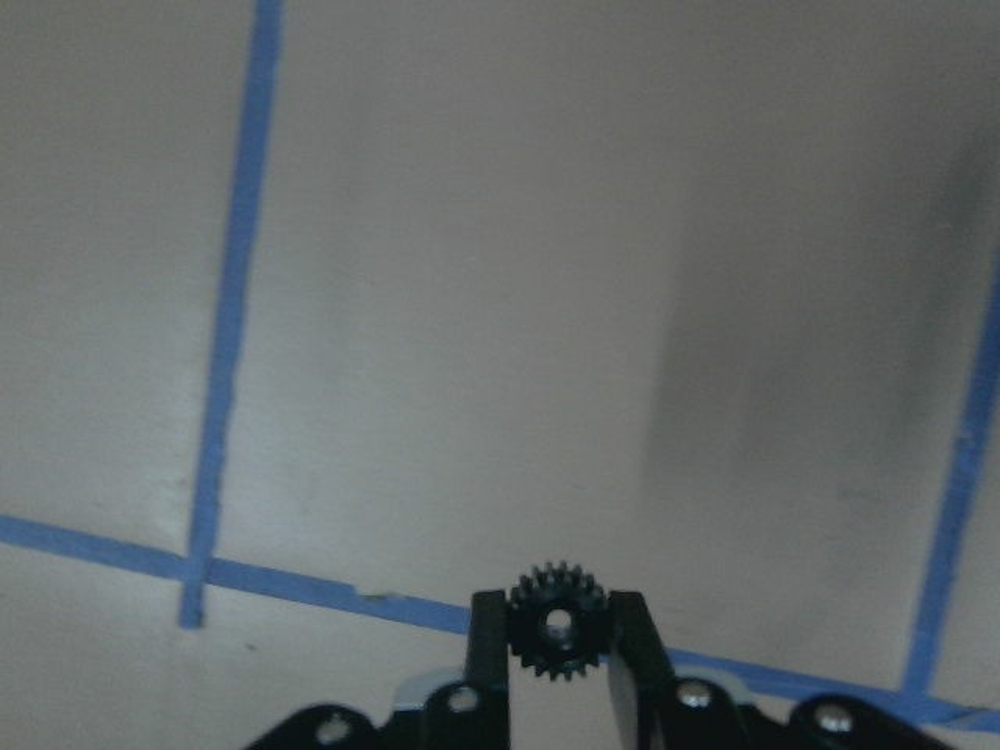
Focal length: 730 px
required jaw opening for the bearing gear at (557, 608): 2.0 centimeters
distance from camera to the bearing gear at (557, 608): 14.6 centimeters
